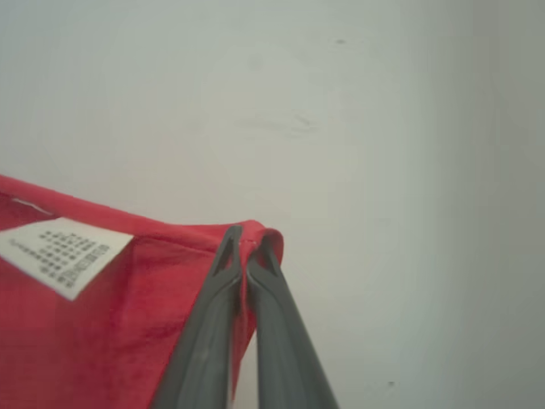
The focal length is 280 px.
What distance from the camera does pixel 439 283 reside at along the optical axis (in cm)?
33.4

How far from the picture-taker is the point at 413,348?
32.3cm

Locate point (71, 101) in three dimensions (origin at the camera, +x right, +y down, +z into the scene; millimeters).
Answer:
(-241, -124, 325)

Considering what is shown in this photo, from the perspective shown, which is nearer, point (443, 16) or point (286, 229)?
point (286, 229)

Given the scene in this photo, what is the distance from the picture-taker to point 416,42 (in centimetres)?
37.1

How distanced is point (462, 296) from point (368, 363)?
0.138m

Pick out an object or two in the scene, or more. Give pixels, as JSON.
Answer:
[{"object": "red fabric garment", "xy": [5, 318]}, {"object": "white rectangular care label", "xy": [58, 255]}]

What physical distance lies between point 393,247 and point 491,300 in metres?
0.140

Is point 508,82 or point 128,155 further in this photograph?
point 508,82

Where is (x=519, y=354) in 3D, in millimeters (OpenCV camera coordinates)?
(305, 185, 336)

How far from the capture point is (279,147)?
34.1cm

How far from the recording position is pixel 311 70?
0.356 meters

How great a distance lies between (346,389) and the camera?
0.308 m

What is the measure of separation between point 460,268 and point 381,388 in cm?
17.0

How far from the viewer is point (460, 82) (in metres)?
0.367

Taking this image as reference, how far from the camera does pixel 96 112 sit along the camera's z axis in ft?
1.068

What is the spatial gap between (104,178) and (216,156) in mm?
133
